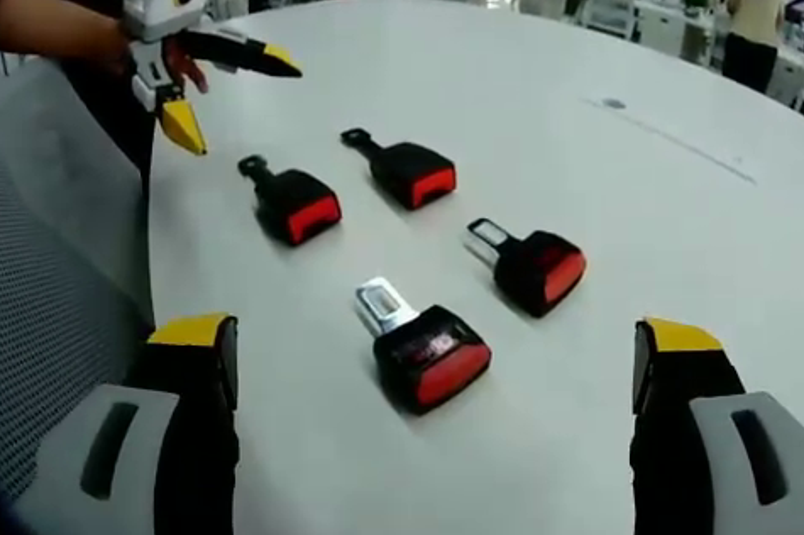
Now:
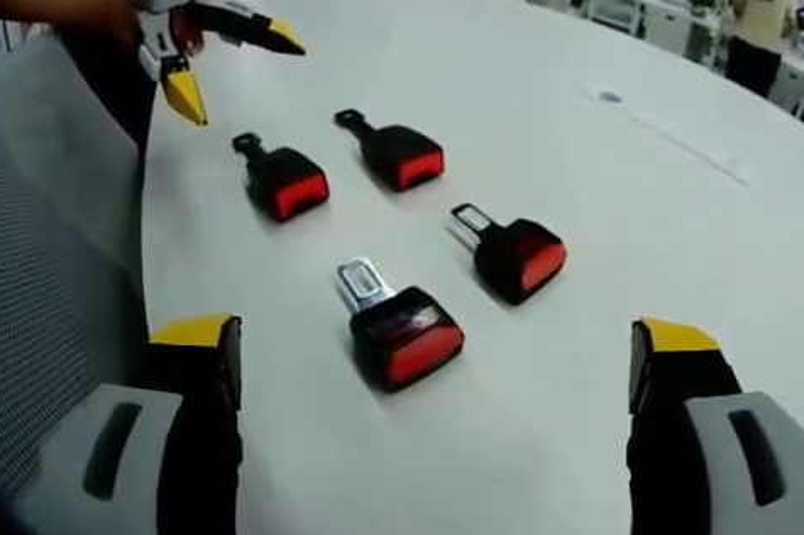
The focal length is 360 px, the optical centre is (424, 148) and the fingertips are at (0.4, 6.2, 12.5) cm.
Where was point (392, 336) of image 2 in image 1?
[419, 357]
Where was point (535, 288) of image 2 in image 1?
[558, 300]
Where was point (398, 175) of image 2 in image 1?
[410, 193]
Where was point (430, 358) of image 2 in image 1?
[458, 377]
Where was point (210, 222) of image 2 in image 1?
[217, 249]
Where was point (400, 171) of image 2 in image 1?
[412, 189]
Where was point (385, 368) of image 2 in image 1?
[413, 390]
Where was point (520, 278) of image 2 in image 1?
[542, 291]
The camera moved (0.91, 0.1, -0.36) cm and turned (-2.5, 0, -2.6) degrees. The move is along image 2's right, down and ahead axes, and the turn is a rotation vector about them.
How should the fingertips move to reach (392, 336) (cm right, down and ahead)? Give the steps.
Same point in image 1: (419, 357)
Lens distortion: too large to triangulate
Depth ≈ 16.4 cm
Right of the camera ≈ -1.6 cm
Down from the camera ≈ 9.5 cm
From the fingertips = (right, down, depth) - fingertips = (-1.6, 9.5, 16.4) - (0.4, 6.2, 12.5) = (-2.0, 3.3, 3.9) cm
Between the fingers? no
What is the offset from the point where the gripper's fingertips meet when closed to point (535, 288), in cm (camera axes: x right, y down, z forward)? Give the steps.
Same point in image 1: (558, 300)
Lens distortion: too large to triangulate
Depth ≈ 21.3 cm
Right of the camera ≈ 7.2 cm
Down from the camera ≈ 9.1 cm
From the fingertips = (right, down, depth) - fingertips = (7.2, 9.1, 21.3) - (0.4, 6.2, 12.5) = (6.8, 2.9, 8.8) cm
Between the fingers? no
